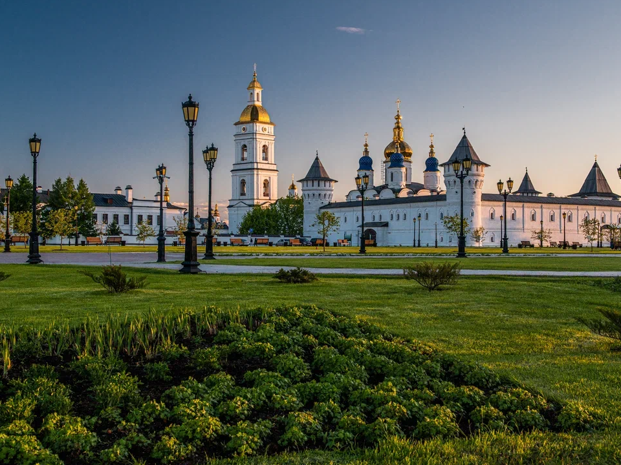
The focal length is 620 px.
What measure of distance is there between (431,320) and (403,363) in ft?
10.3

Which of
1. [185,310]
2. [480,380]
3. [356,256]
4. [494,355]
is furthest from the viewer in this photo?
[356,256]

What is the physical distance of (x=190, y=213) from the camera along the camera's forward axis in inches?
771

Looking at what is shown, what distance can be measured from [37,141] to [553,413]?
951 inches

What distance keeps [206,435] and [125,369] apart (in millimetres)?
1814

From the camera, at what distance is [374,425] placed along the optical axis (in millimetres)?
4514

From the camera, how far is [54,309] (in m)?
9.89

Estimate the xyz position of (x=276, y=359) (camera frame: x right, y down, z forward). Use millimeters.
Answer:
(-338, 1273, 6236)

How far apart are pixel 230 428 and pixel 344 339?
2825 millimetres

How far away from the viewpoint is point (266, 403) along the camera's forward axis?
5116mm

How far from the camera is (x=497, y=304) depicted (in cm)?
1086

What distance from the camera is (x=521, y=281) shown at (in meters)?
15.3

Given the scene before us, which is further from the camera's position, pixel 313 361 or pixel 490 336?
pixel 490 336

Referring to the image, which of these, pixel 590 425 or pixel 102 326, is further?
pixel 102 326

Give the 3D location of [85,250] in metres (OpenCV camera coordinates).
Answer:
(-16.24, 1.34, 45.26)

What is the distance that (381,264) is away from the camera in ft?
78.7

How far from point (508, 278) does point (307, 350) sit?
10.7 m

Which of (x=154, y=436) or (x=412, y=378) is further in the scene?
(x=412, y=378)

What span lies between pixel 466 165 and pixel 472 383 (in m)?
29.6

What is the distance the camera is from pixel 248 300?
36.2 feet

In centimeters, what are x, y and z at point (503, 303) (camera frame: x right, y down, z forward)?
(345, 127, 1104)

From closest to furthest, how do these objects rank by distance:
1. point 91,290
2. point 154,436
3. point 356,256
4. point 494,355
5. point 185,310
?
1. point 154,436
2. point 494,355
3. point 185,310
4. point 91,290
5. point 356,256

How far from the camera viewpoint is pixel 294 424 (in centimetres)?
453
